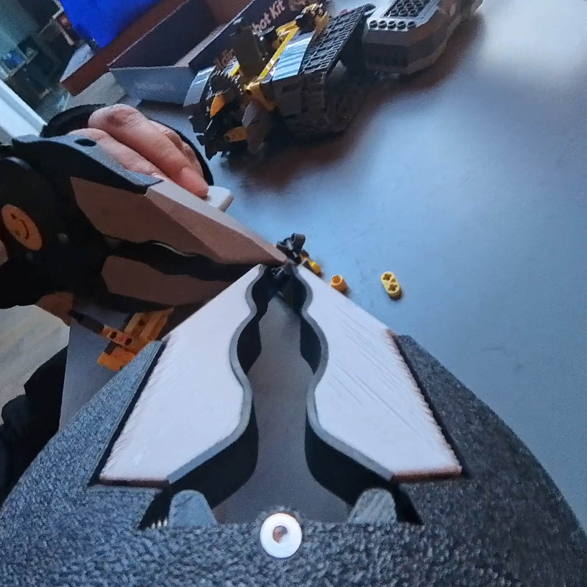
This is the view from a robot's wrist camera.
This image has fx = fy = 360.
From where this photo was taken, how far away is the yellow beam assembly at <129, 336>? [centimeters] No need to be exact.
about 23 cm

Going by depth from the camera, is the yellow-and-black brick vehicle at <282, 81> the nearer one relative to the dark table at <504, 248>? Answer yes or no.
no

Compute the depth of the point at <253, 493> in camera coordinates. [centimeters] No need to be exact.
about 17 cm

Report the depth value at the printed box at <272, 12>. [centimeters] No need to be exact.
about 45 cm

